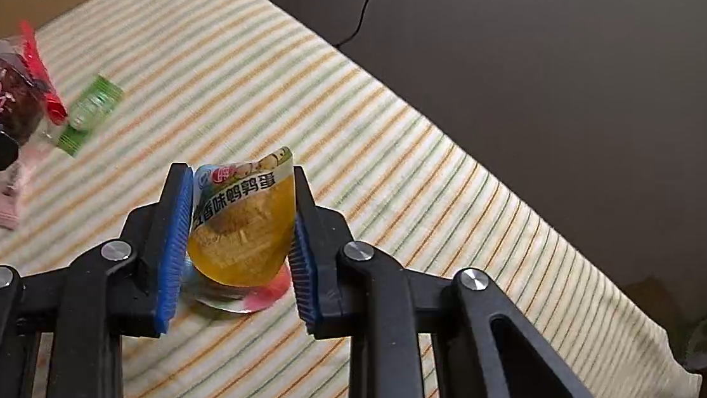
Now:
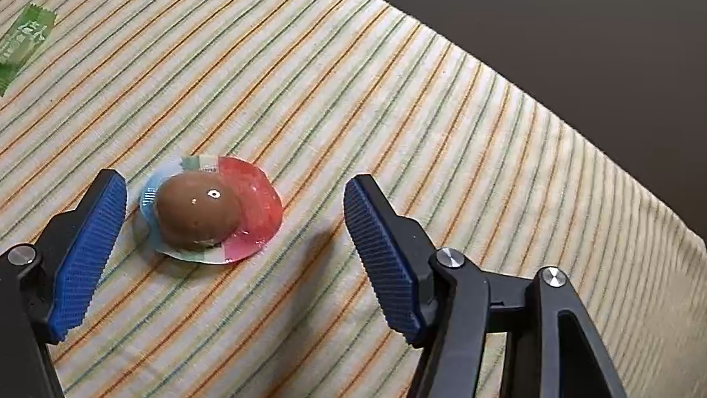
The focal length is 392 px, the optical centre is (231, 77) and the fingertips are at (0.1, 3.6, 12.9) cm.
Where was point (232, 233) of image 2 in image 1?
[251, 291]
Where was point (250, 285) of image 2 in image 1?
[259, 331]
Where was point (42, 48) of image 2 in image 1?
[110, 119]
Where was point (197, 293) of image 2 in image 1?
[219, 331]
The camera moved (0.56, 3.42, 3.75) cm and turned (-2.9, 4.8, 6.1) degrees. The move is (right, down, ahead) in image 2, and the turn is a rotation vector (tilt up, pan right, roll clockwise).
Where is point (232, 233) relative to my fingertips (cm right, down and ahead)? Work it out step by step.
Match in image 1: (251, 291)
Lens distortion: too large to triangulate
Depth by eye ≈ 11.6 cm
Right of the camera ≈ 0.0 cm
Down from the camera ≈ 4.9 cm
From the fingertips = (right, down, depth) - fingertips = (0.0, 4.9, 11.6) - (0.1, 3.6, 12.9) = (-0.1, 1.3, -1.3) cm
Between the fingers? yes
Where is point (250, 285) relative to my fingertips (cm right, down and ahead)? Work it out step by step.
Match in image 1: (259, 331)
Lens distortion: too large to triangulate
Depth by eye ≈ 11.3 cm
Right of the camera ≈ 0.6 cm
Down from the camera ≈ 6.7 cm
From the fingertips = (right, down, depth) - fingertips = (0.6, 6.7, 11.3) - (0.1, 3.6, 12.9) = (0.5, 3.1, -1.6) cm
Between the fingers? no
